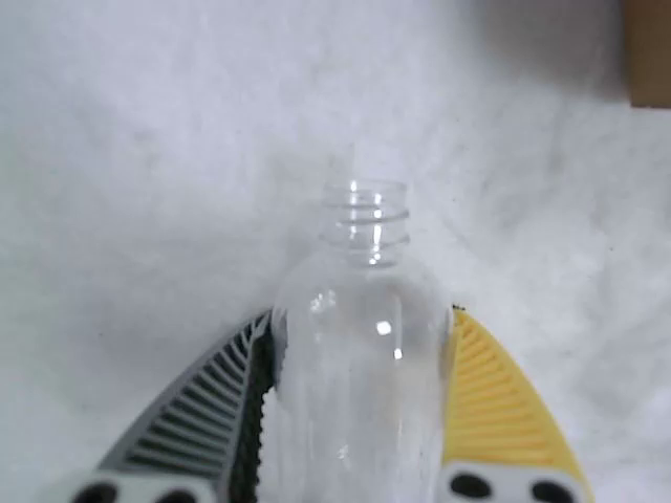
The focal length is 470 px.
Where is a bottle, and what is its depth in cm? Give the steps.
Pixel: (362, 320)
Opposite edges: (275, 341), (444, 341)
Size in the image = 444 − 275 = 169 px
Actual size ≈ 5.0 cm
Distance = focal length × actual size / size in the image = 470 × 5.0 / 169 = 13.9 cm
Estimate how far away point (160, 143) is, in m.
0.123
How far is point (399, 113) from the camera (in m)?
0.118
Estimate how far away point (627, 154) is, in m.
0.118
